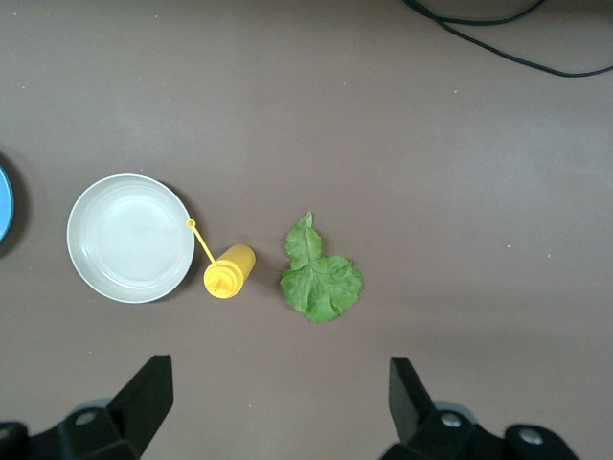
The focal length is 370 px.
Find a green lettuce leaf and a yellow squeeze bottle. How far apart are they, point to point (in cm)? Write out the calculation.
Green lettuce leaf: pixel (322, 285), depth: about 56.5 cm
Yellow squeeze bottle: pixel (226, 273), depth: about 42.7 cm
Difference in the image plane: about 12.0 cm
Depth difference = 56.5 - 42.7 = 13.8 cm
Distance = sqrt(difference in the image plane^2 + depth difference^2) = sqrt(12.0^2 + 13.8^2) = 18.3 cm
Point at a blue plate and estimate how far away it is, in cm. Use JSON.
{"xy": [7, 201], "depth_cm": 56.3}
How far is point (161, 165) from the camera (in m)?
0.57
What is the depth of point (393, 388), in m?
0.14
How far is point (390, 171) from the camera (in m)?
0.56
